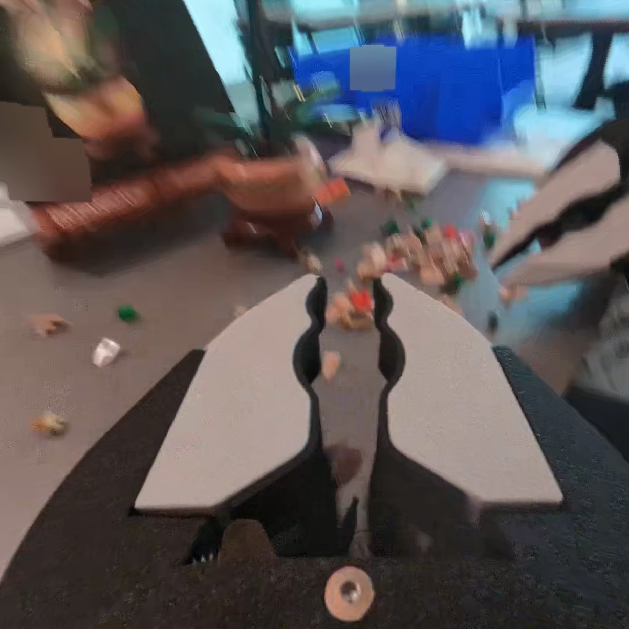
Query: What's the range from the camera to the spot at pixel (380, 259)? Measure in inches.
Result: Around 12.0 inches
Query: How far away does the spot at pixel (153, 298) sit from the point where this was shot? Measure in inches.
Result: Around 11.9 inches
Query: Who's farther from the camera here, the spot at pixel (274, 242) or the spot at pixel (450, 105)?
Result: The spot at pixel (450, 105)
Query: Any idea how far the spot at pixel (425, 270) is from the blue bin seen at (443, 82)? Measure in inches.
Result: Around 11.8 inches
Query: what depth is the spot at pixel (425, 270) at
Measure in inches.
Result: Around 11.7 inches
